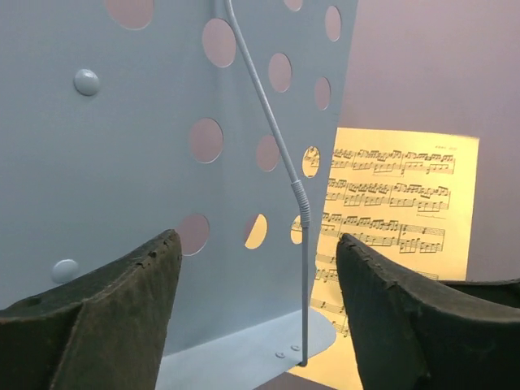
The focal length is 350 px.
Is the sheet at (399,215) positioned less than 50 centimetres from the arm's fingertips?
yes
